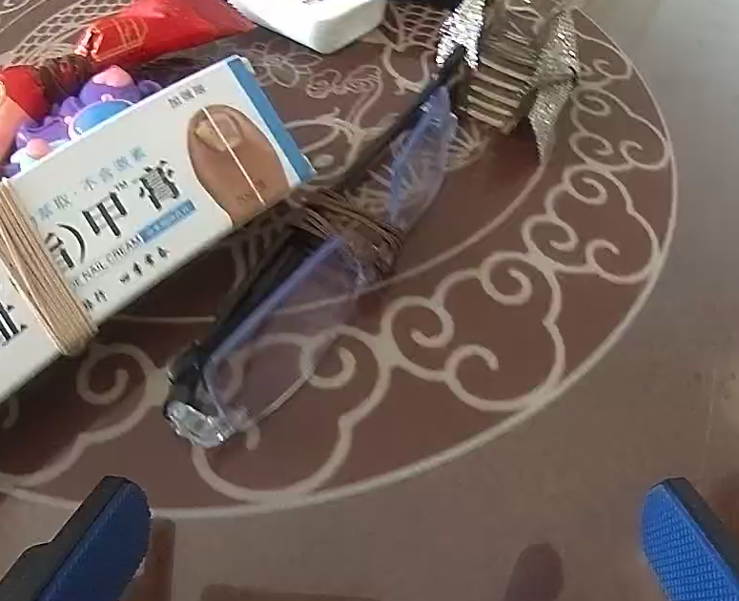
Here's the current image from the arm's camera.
[INFO] depth at point (x=248, y=362): 5.7 in
[INFO] distance camera to point (x=492, y=531): 5.1 in
[INFO] depth at point (x=653, y=264): 7.1 in
[INFO] point (x=208, y=215) depth (from camera): 5.5 in
[INFO] est. distance point (x=208, y=215) to point (x=319, y=487): 2.8 in
[INFO] depth of point (x=659, y=174): 8.2 in
[INFO] point (x=653, y=264) to point (x=248, y=362) straight line: 5.3 in
[INFO] lens-to-point (x=319, y=487) distance: 5.1 in
